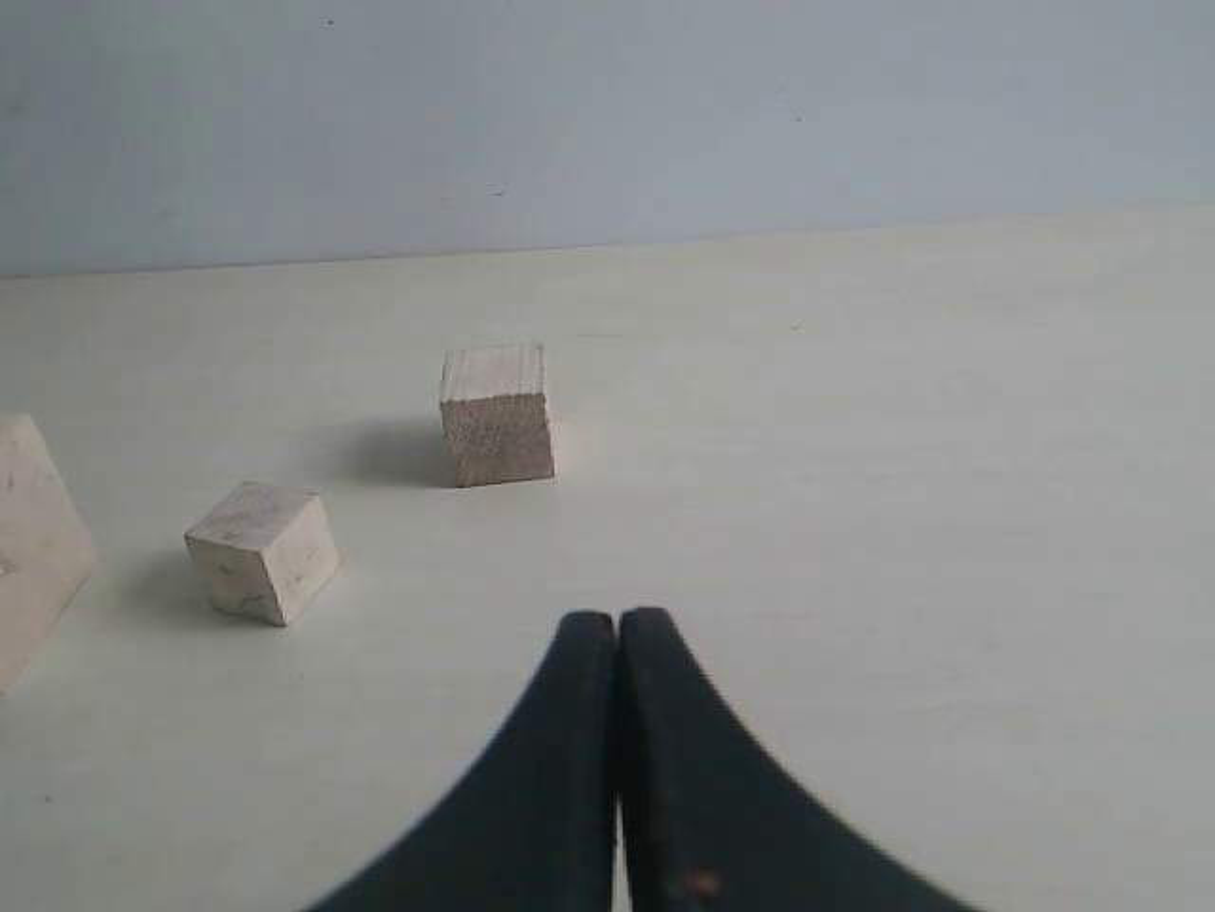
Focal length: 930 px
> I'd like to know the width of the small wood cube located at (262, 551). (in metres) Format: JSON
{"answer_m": 0.059}
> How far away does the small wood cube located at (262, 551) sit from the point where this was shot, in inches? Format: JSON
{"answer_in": 14.3}
